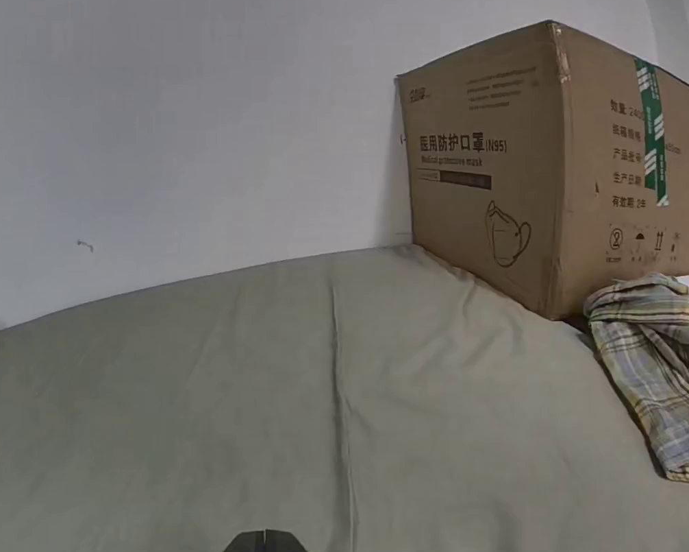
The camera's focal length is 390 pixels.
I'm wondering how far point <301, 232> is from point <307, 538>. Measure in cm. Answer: About 90.6 centimeters
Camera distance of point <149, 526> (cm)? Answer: About 24.9 centimeters
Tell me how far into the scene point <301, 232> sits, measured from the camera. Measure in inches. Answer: About 42.9 inches
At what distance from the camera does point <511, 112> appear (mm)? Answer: About 654 millimeters
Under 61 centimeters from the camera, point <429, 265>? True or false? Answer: False
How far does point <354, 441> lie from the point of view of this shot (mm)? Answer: About 358 millimeters
